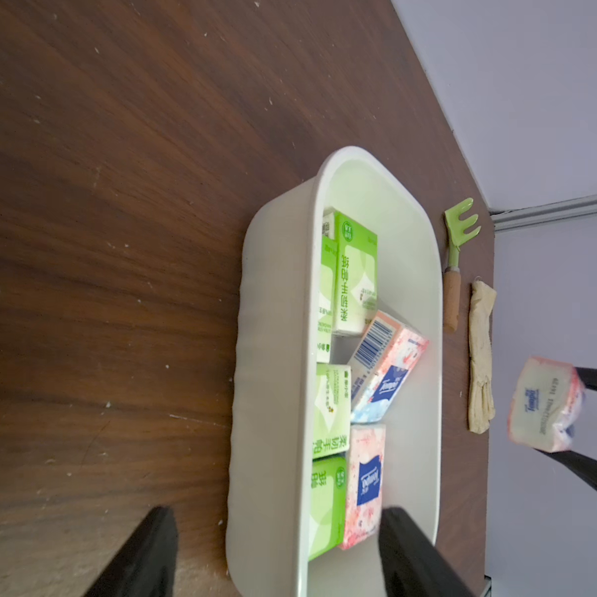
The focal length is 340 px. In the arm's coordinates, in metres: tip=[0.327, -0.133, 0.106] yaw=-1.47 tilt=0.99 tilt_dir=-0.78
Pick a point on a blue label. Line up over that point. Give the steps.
Blue label: at (370, 471)
Spot straight below the gripper: (139, 452)
Gap right in the image ≈ 0.152 m
Gap up in the image ≈ -0.037 m
Image right, in the arm's axes = (cos(yaw), sin(yaw)) = (cos(-1.47), sin(-1.47)) = (0.101, -0.995)
Image up, in the arm's axes = (-sin(yaw), cos(yaw)) = (0.995, 0.101)
Move = gap right · image right + gap up · image up = 0.152 · (0.101, -0.995) + (-0.037) · (0.995, 0.101) = (-0.021, -0.155) m
Target = tip + move = (0.327, -0.133) + (-0.021, -0.155) = (0.306, -0.288) m
Length of the move = √((-0.021)² + (-0.155)²) = 0.156 m
Lined up already (within 0.02 m)? 0.156 ≥ 0.02, so no
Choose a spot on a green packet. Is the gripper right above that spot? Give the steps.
Green packet: at (327, 496)
Spot straight below the gripper: (139, 452)
Gap right in the image ≈ 0.100 m
Gap up in the image ≈ -0.039 m
Image right, in the arm's axes = (cos(yaw), sin(yaw)) = (cos(-1.47), sin(-1.47)) = (0.101, -0.995)
Image up, in the arm's axes = (-sin(yaw), cos(yaw)) = (0.995, 0.101)
Move = gap right · image right + gap up · image up = 0.100 · (0.101, -0.995) + (-0.039) · (0.995, 0.101) = (-0.029, -0.103) m
Target = tip + move = (0.327, -0.133) + (-0.029, -0.103) = (0.298, -0.236) m
Length of the move = √((-0.029)² + (-0.103)²) = 0.107 m
Lined up (within 0.02 m)? 0.107 ≥ 0.02, so no
